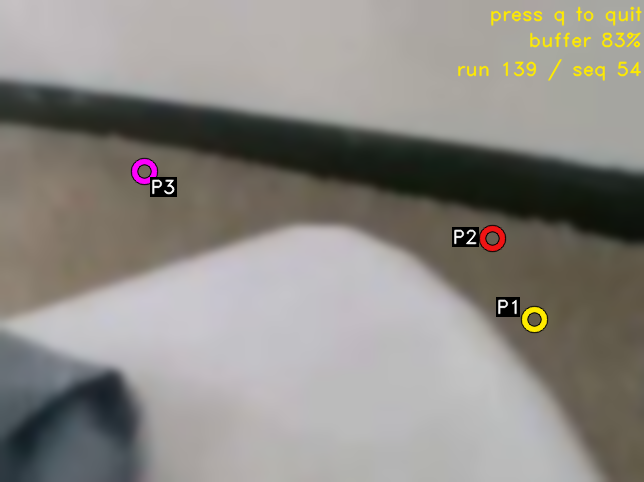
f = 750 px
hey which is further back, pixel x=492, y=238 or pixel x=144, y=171 pixel x=144, y=171
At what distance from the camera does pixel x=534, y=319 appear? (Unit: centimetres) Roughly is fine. 54
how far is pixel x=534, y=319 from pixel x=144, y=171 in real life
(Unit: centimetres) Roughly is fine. 38
